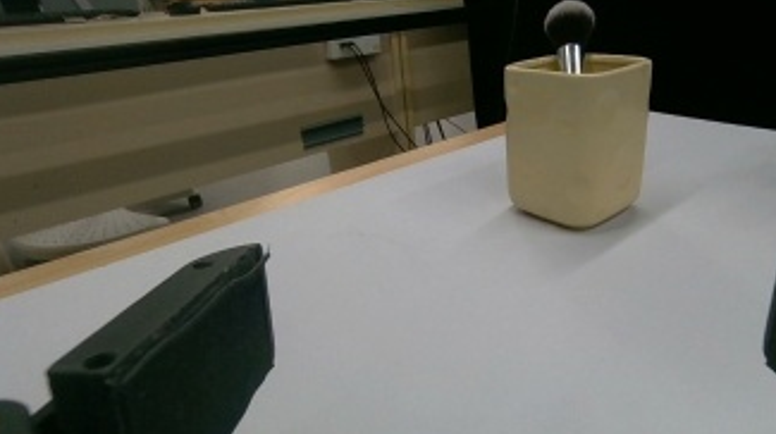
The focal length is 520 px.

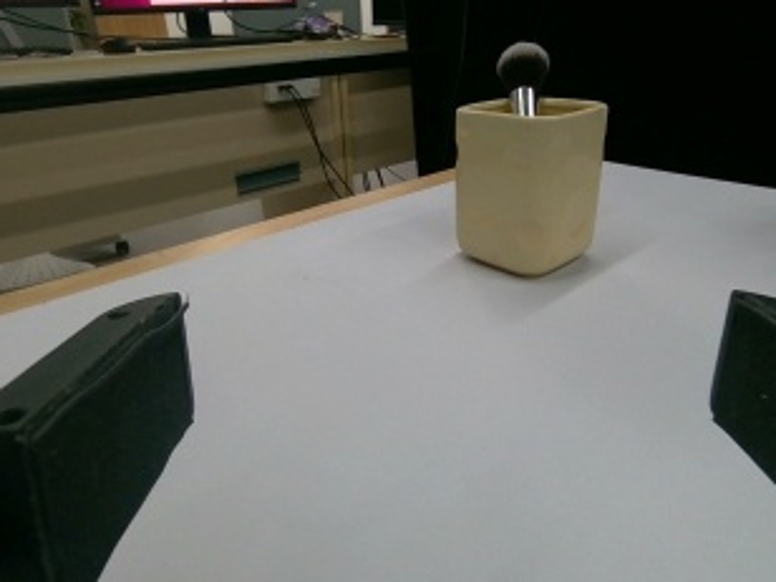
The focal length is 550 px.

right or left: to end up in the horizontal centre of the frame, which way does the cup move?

left

